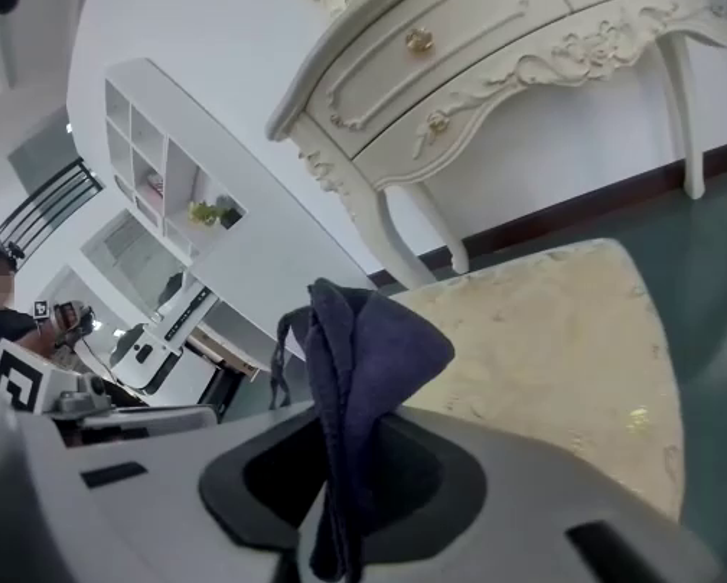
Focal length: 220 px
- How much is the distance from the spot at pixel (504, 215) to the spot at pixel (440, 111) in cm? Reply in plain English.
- That's roughly 64.6 cm.
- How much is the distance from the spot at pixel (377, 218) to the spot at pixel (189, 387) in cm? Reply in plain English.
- That's roughly 209.5 cm.
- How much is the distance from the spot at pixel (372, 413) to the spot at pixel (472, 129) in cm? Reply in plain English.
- That's roughly 35.1 cm.
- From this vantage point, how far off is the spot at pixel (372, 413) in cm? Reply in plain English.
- It's about 8.2 cm away.
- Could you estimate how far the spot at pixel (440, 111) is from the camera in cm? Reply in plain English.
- About 23.6 cm from the camera.
